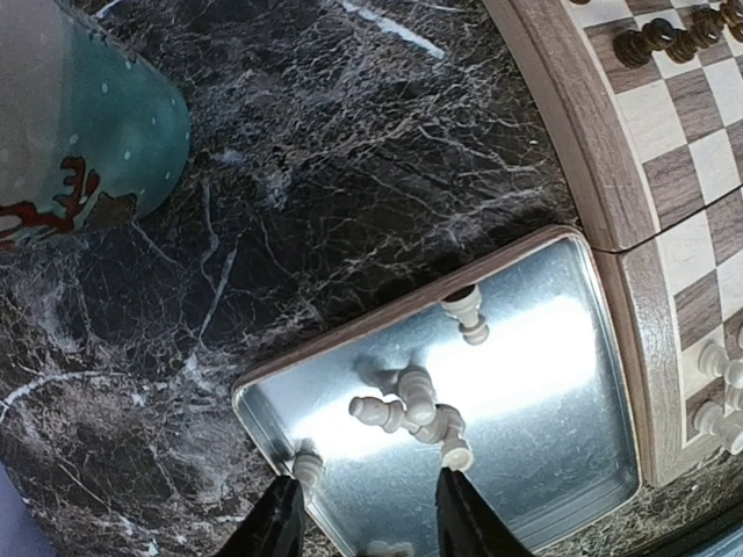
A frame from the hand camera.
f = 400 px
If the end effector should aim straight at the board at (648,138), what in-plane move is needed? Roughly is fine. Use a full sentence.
In the wrist camera view, aligning the jaws with the board at (648,138) takes a move of 4 inches to the right and 3 inches up.
